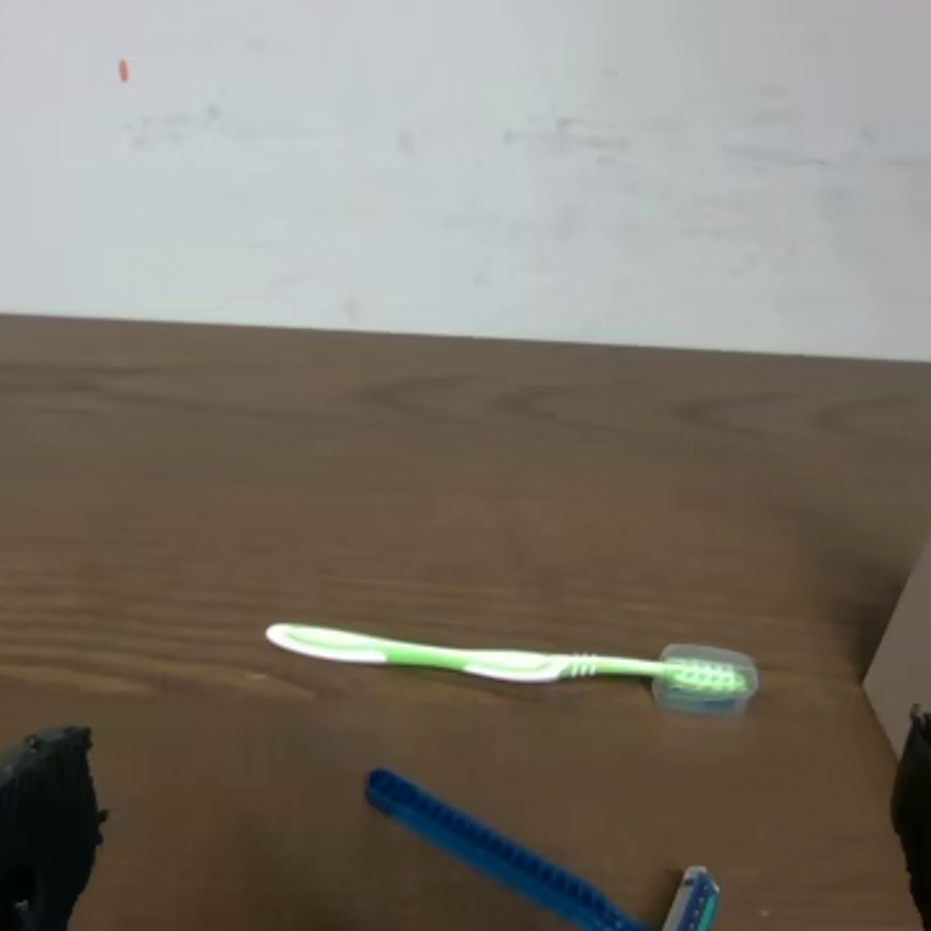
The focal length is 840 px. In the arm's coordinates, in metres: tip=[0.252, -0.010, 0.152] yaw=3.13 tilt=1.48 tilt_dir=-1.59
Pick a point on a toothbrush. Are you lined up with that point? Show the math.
Toothbrush: at (707, 676)
Where the gripper would land if lowered vertically: below the picture
Offset right in the picture ≈ 0.099 m
Offset up in the picture ≈ 0.166 m
Picture right, in the arm's axes = (cos(yaw), sin(yaw)) = (cos(3.13), sin(3.13)) = (-1.000, 0.012)
Picture up, in the arm's axes = (-sin(yaw), cos(yaw)) = (-0.012, -1.000)
Move = offset right · picture right + offset up · picture up = 0.099 · (-1.000, 0.012) + 0.166 · (-0.012, -1.000) = (-0.101, -0.165) m
Goal = tip + move = (0.252, -0.010) + (-0.101, -0.165) = (0.151, -0.175) m
Length of the move = √((-0.101)² + (-0.165)²) = 0.193 m
Lined up (within 0.02 m)? 0.193 ≥ 0.02, so no
